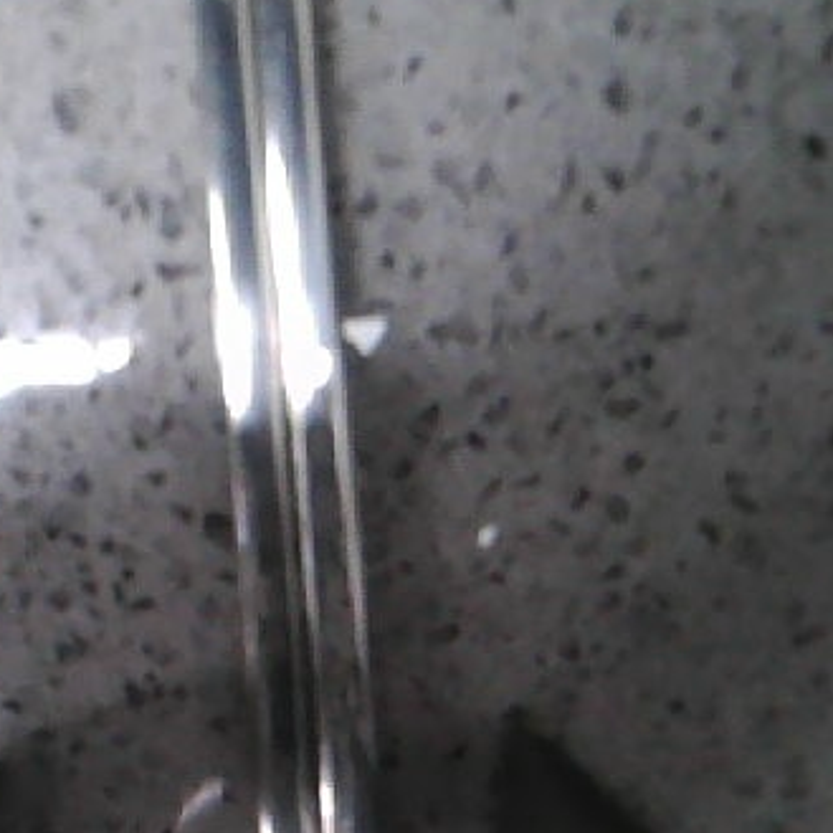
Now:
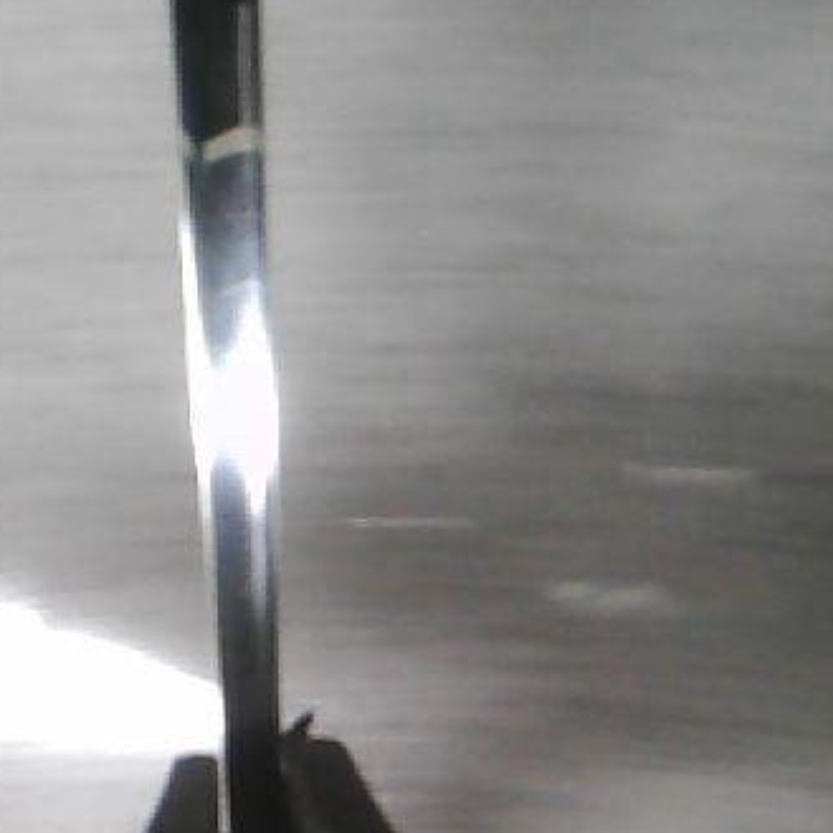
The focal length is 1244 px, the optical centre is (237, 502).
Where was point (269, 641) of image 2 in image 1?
moved
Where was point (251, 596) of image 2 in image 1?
moved
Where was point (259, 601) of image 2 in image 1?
moved
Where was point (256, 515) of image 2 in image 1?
moved
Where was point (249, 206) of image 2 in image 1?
moved
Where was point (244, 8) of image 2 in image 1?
moved
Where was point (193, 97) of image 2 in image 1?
moved
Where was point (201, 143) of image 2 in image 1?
moved
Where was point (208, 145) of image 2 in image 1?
moved
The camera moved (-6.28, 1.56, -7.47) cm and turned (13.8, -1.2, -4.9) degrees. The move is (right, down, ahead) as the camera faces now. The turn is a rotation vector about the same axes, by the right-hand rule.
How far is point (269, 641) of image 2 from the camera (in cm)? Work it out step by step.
In image 1: it moved, so can't triangulate
Depth by eye ≈ 10.8 cm
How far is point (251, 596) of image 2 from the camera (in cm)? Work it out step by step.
In image 1: it moved, so can't triangulate
Depth by eye ≈ 10.4 cm
